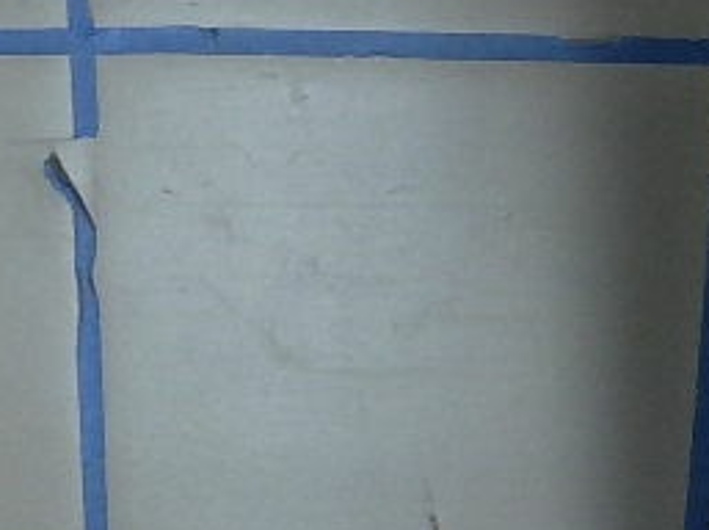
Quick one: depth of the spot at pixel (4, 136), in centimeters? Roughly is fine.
roughly 49 centimeters

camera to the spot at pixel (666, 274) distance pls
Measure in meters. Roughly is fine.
roughly 0.49 meters

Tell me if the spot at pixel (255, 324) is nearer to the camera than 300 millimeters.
no

